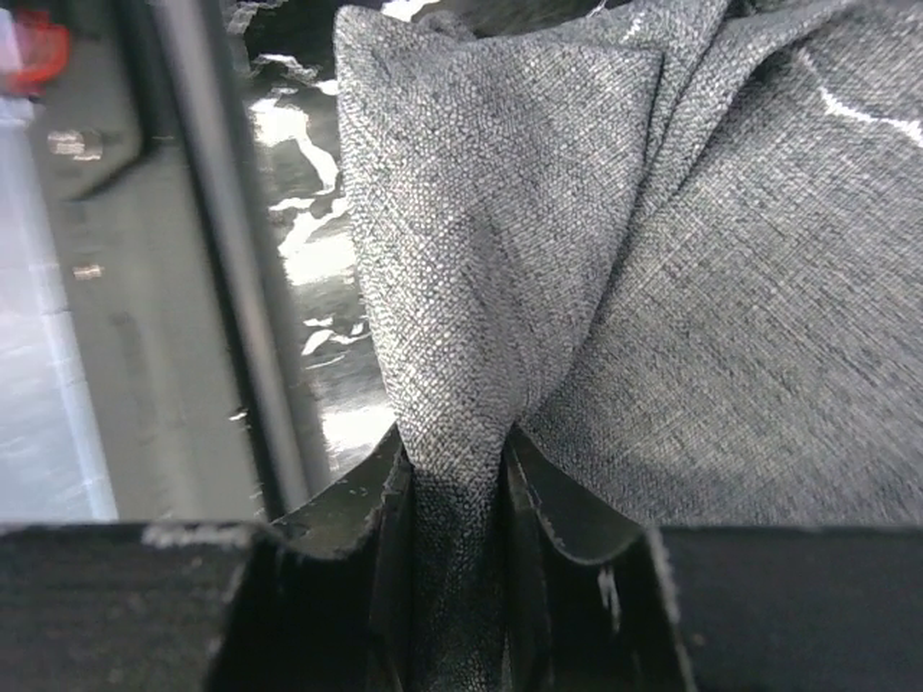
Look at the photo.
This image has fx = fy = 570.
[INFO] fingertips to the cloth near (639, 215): 2.7 inches
